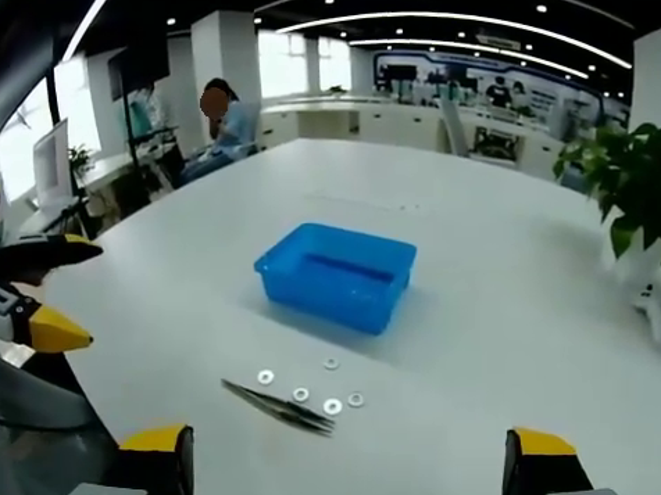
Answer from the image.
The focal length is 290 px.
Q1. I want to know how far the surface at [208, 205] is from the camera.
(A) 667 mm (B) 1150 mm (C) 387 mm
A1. (A) 667 mm

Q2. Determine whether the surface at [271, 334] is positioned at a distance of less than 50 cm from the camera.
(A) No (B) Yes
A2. (B) Yes

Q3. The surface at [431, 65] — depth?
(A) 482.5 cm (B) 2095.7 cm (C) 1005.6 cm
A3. (A) 482.5 cm

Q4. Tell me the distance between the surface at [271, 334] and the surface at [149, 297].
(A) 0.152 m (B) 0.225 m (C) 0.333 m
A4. (B) 0.225 m

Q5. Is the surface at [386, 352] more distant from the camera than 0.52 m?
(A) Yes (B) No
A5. (B) No

